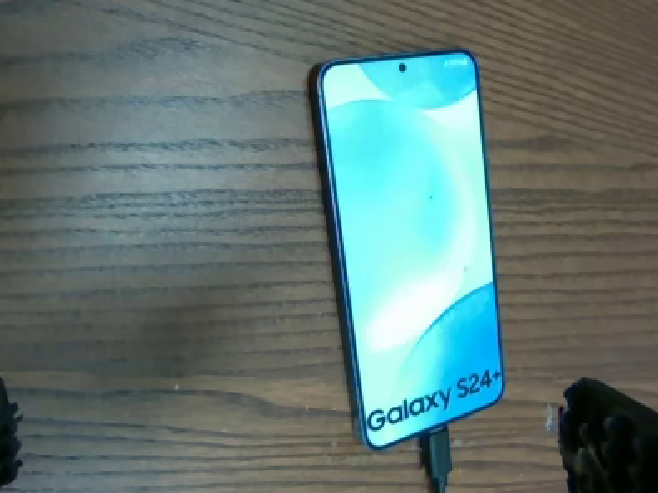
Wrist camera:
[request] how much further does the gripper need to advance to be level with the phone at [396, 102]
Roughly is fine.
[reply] approx. 6 inches
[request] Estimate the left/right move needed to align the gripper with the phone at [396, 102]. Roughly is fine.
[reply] 2 inches right
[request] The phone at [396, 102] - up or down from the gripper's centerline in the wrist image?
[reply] up
